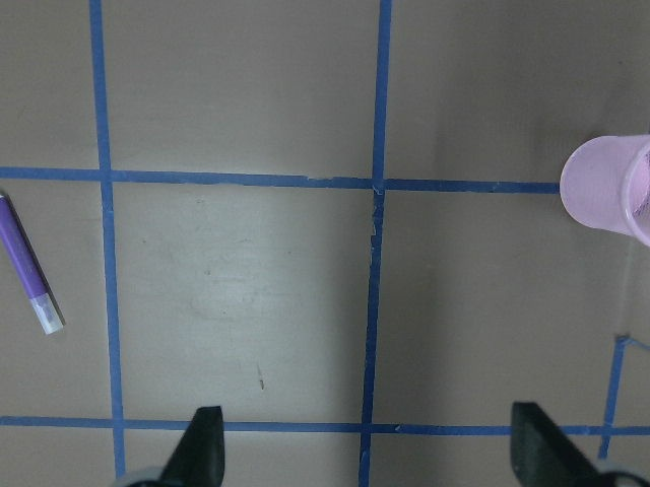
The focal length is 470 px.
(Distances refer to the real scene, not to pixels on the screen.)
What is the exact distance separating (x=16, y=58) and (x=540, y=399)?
56.9 centimetres

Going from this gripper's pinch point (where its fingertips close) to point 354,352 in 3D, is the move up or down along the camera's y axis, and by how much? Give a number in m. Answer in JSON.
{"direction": "down", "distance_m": 0.045}

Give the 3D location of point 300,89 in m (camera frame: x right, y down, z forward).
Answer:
(-0.024, -0.134, 0.404)

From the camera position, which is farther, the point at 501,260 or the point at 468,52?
the point at 501,260

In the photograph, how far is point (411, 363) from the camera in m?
0.454

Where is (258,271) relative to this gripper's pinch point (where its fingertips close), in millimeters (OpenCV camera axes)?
(-76, -33, 274)

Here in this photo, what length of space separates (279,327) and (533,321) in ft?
0.790

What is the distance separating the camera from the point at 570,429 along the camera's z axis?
0.470m

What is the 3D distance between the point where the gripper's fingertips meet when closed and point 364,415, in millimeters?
323

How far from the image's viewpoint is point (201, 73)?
1.314 feet

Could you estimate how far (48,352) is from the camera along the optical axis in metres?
0.445

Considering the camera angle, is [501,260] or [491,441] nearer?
[501,260]

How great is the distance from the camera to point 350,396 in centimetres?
45.9

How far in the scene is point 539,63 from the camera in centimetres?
40.4

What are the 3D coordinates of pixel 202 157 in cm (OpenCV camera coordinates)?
(-11.0, -7.7, 41.4)

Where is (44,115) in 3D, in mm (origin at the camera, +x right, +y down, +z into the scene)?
(-244, -112, 405)

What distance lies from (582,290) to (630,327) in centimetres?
6.2

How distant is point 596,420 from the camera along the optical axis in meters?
0.469

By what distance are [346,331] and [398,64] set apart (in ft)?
0.800

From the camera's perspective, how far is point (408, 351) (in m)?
0.451

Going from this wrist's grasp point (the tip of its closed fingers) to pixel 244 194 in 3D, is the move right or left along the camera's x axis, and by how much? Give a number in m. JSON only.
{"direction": "left", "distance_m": 0.087}

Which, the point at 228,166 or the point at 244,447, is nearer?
the point at 228,166

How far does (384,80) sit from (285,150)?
0.340ft

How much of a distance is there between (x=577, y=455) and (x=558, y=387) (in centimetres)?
39.5

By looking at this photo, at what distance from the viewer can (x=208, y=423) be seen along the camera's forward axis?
132 mm
